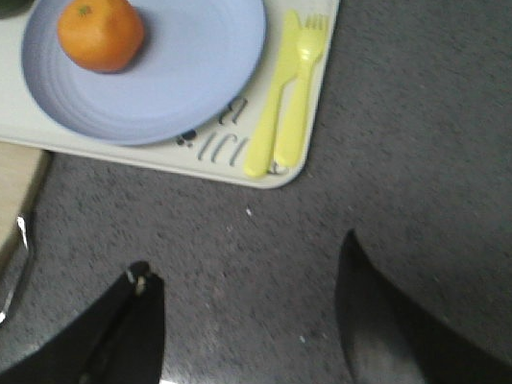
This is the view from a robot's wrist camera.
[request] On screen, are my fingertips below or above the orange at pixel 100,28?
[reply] Below.
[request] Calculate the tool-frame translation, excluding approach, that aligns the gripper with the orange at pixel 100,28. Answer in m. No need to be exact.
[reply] Left: 0.12 m, then up: 0.04 m.
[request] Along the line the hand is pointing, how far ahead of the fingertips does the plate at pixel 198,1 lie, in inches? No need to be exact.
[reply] About 16 in.
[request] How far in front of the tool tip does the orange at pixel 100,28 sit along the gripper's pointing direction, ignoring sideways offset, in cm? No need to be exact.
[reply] About 32 cm.
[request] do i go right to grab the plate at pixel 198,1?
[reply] No.
